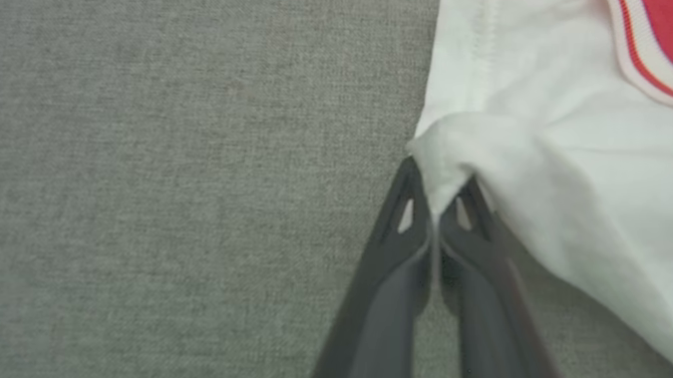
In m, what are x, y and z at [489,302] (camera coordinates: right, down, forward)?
(0.022, 0.016, 0.069)

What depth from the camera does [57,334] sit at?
0.450ft

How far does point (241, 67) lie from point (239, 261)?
61mm

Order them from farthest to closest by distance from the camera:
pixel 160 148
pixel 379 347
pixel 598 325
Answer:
pixel 160 148 > pixel 598 325 > pixel 379 347

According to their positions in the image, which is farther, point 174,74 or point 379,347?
point 174,74

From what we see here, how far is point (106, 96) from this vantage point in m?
0.157

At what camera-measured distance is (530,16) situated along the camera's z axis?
0.149 meters

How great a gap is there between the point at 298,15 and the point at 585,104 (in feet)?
0.319

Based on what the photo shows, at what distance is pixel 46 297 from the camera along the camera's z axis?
14.0cm

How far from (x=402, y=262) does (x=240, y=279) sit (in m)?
0.072

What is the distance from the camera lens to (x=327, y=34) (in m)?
0.159

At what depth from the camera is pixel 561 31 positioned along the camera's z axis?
0.147 meters

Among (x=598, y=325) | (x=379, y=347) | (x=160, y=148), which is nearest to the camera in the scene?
(x=379, y=347)

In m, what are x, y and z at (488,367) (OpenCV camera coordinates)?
(0.020, 0.023, 0.063)

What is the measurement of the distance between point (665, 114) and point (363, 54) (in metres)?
0.095

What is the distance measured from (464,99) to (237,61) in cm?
7.2

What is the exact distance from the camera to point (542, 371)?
6.1cm

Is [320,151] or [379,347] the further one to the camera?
[320,151]

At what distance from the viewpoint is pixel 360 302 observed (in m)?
0.071

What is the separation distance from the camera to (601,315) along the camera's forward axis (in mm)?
126

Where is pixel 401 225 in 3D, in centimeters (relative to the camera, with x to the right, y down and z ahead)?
(1.1, 0.6, 8.6)

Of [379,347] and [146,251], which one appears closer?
[379,347]

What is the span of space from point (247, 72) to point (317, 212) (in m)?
0.051
